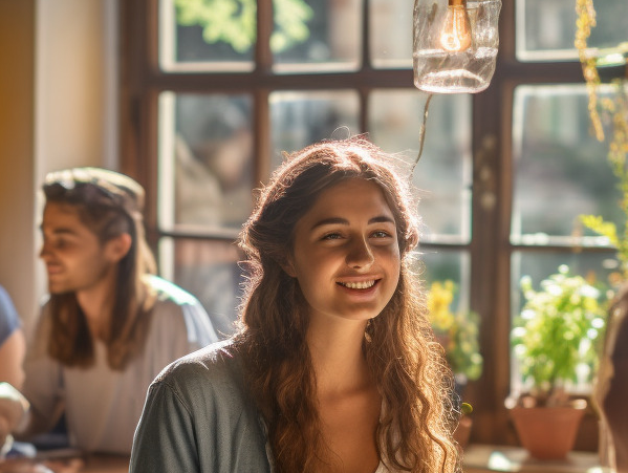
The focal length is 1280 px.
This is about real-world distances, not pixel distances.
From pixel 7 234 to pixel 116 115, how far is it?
0.56 metres

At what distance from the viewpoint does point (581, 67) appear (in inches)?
150

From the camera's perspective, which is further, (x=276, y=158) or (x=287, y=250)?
(x=276, y=158)

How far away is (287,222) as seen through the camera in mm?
2127

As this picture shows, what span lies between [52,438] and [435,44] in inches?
68.9

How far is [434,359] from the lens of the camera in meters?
2.22

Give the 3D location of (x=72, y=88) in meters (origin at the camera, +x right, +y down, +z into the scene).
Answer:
(-0.81, -0.49, 4.38)

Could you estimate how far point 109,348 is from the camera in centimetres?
332

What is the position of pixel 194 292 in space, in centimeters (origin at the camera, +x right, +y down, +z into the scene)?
(-41, 19, 438)

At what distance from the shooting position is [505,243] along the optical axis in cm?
391

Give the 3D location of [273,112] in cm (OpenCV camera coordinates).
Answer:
(-13, -41, 426)

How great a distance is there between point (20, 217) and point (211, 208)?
63cm

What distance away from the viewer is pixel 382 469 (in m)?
2.05

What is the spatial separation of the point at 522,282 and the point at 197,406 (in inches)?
80.8

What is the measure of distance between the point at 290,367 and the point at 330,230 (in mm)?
231

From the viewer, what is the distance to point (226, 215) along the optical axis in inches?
171

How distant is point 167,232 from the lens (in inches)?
173

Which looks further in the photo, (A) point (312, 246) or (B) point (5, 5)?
(B) point (5, 5)

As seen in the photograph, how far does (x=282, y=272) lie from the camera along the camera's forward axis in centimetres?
214

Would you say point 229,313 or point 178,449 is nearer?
point 178,449

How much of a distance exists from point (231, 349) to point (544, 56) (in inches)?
83.3
